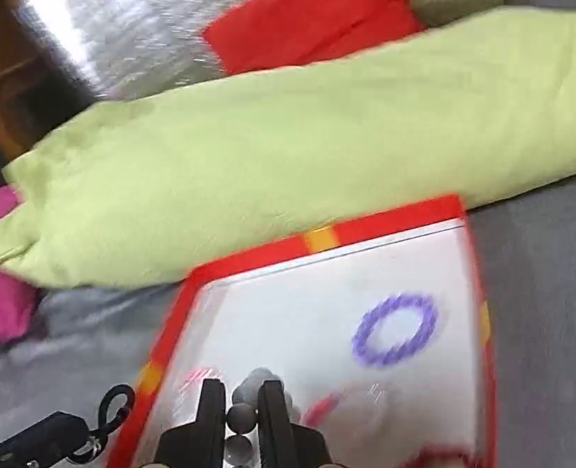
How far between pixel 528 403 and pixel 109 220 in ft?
1.352

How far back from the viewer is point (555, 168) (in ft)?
0.943

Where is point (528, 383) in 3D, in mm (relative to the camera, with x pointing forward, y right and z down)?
(207, 140, 80)

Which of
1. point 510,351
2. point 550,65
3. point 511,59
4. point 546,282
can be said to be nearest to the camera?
point 510,351

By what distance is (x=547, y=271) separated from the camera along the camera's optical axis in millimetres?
257

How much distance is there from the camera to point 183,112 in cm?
43.3

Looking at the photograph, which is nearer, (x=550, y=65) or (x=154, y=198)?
(x=550, y=65)

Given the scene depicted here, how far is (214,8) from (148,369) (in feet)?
2.612

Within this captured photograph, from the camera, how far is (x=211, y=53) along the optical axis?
911mm

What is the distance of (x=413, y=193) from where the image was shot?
1.076 ft

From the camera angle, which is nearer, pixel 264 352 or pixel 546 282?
pixel 546 282

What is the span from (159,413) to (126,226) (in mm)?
198

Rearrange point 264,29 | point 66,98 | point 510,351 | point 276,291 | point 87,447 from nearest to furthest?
1. point 87,447
2. point 510,351
3. point 276,291
4. point 264,29
5. point 66,98

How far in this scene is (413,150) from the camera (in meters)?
0.313

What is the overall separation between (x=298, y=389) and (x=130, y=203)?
25.6 centimetres

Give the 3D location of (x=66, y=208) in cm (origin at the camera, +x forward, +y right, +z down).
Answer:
(46.0, -26.0, -3.5)

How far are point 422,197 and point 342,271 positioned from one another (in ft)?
0.293

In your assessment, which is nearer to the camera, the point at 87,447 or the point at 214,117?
the point at 87,447

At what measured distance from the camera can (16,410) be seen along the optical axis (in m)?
0.460

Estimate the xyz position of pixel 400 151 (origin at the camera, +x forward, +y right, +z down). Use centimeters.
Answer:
(31.7, 8.6, -6.4)

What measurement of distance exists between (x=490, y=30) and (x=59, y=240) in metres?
0.526

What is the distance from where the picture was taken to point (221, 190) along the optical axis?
0.380 meters

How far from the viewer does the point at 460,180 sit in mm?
310
